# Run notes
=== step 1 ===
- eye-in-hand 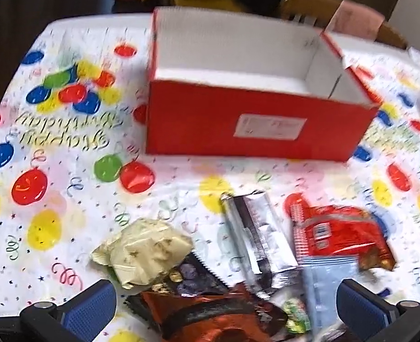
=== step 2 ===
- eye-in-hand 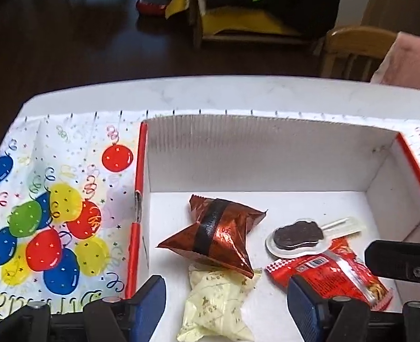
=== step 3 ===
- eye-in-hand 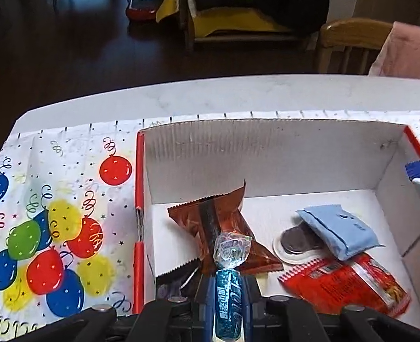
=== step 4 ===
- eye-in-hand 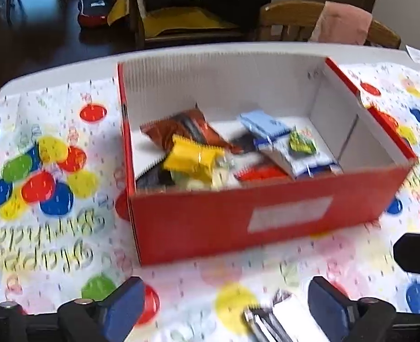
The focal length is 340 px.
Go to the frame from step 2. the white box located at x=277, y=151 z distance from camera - 36.4 cm
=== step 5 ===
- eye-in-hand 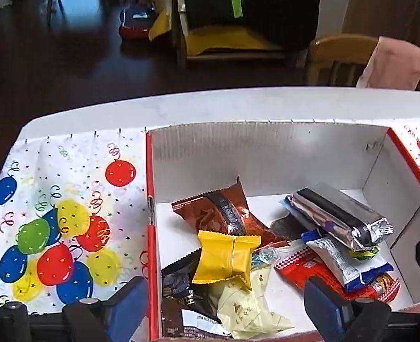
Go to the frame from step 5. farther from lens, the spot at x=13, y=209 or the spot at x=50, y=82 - the spot at x=50, y=82
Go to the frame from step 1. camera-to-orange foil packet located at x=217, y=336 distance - 22.0 cm
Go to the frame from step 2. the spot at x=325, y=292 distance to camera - 29.0 cm
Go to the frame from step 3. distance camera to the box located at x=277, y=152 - 34.3 cm
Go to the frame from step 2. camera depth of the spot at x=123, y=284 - 31.8 cm
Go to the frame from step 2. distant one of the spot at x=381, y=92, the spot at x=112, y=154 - the spot at x=381, y=92
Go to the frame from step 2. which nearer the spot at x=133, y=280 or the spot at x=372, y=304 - the spot at x=133, y=280
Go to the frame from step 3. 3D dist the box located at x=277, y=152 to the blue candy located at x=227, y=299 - 23.4 cm
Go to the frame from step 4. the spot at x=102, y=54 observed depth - 209.3 cm
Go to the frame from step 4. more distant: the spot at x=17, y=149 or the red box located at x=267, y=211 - the spot at x=17, y=149
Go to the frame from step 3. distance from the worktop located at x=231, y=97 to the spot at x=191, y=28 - 152.7 cm
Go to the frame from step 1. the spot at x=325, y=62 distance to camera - 52.0 cm
